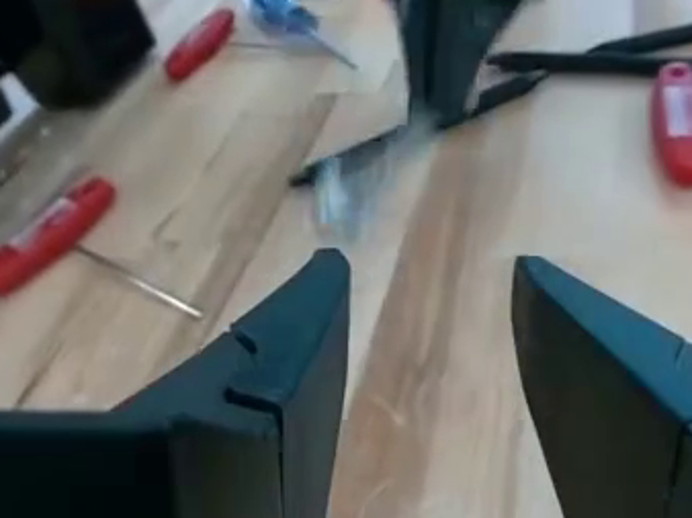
**The wrench seen at column 347, row 187: how far in front of the fingers, along the direction the hand points (centimeters)? Digits only.**
20.5

**Is the wrench seen at column 347, row 187 on the gripper's line, within 3 cm?**
no

